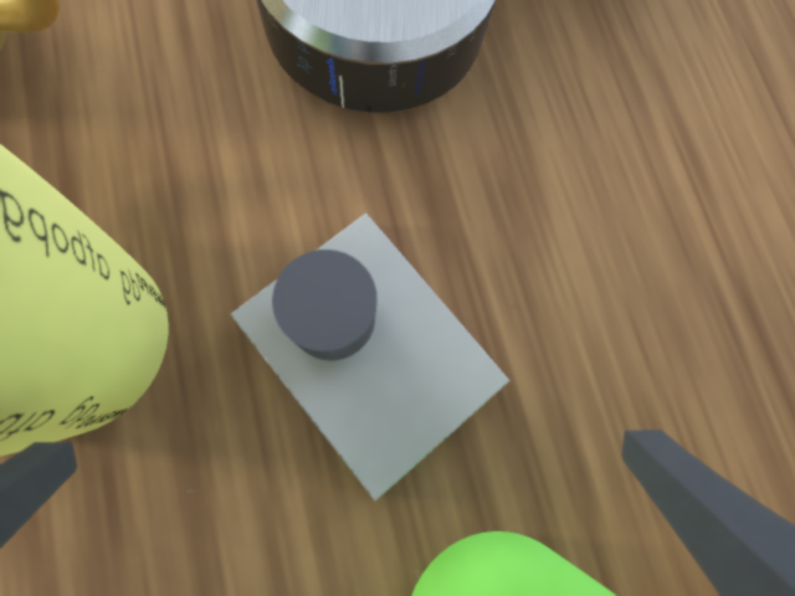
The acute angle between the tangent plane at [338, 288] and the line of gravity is 90°.
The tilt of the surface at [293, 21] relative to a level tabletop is 44°.
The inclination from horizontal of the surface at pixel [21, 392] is 87°.
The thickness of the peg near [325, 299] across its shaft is 2.7 cm.
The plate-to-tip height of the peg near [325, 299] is 2.6 cm.
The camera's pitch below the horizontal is 77°.
